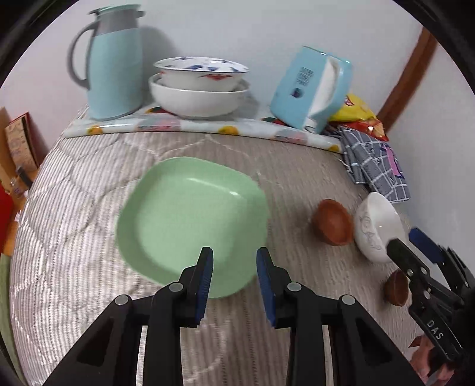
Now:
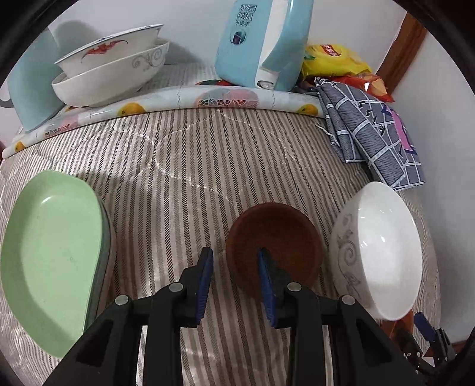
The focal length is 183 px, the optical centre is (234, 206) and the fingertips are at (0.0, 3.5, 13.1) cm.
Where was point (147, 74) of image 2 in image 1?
[236, 106]
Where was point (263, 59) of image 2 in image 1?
[312, 112]
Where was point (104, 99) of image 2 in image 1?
[203, 115]
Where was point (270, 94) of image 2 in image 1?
[313, 136]
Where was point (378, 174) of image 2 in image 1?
[376, 190]
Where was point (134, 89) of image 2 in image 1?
[224, 114]
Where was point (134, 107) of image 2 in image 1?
[231, 129]
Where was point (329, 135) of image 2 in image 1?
[346, 165]
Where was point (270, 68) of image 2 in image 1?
[314, 118]
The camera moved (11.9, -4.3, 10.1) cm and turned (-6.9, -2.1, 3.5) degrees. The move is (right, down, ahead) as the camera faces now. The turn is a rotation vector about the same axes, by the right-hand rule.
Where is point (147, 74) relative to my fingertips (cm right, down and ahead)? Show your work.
Match in image 1: (236, 106)
Lens distortion: too large to triangulate
Depth by eye ≈ 17.5 cm
Right of the camera ≈ -11.5 cm
Down from the camera ≈ -17.5 cm
From the fingertips = (right, down, depth) - fingertips = (-11.5, -17.5, 17.5) - (0.0, 3.5, 13.1) = (-11.5, -21.0, 4.4) cm
Would the fingertips close on that exact spot? no
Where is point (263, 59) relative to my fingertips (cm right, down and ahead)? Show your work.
Match in image 1: (312, 112)
Lens distortion: too large to triangulate
Depth by eye ≈ 18.4 cm
Right of the camera ≈ 4.0 cm
Down from the camera ≈ -19.7 cm
From the fingertips = (right, down, depth) - fingertips = (4.0, -19.7, 18.4) - (0.0, 3.5, 13.1) = (4.0, -23.2, 5.3) cm
Would the fingertips close on that exact spot? no
